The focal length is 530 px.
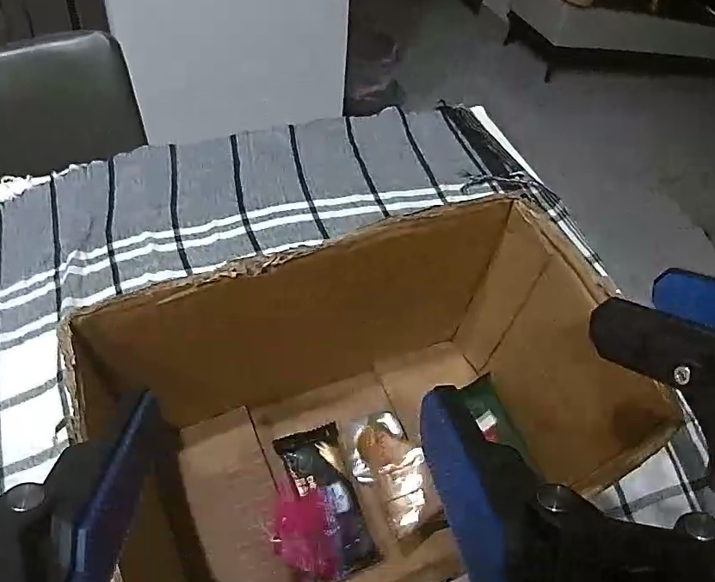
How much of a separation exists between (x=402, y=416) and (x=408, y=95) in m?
1.772

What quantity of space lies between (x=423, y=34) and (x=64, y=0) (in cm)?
169.1

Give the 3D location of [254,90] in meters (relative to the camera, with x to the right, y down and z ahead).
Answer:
(-0.266, -0.530, 1.313)

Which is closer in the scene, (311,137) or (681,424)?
(681,424)

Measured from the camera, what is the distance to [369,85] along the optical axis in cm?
156.4

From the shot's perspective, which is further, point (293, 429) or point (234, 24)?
point (234, 24)

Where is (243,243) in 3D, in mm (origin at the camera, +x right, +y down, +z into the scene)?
(-95, -40, 433)

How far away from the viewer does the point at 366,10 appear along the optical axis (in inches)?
93.48

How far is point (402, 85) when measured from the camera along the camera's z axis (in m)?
1.948

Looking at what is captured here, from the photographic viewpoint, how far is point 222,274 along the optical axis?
0.218m

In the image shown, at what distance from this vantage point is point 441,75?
6.632ft

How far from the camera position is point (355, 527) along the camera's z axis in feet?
0.934

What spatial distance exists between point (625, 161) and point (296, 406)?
1.891m

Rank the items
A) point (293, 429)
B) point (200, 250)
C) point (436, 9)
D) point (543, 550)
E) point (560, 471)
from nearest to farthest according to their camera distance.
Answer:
point (543, 550) < point (560, 471) < point (293, 429) < point (200, 250) < point (436, 9)

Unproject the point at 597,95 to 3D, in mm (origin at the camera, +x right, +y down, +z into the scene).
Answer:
(1099, -846, 2082)

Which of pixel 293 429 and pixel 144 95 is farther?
pixel 144 95

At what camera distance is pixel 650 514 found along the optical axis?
315mm

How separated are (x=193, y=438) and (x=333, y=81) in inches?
49.33

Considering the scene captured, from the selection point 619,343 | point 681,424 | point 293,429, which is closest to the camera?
point 619,343

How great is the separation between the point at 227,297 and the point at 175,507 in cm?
14.9

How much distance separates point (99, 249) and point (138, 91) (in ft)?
3.165

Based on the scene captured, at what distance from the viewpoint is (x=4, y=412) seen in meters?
0.314

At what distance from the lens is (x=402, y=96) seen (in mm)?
1892
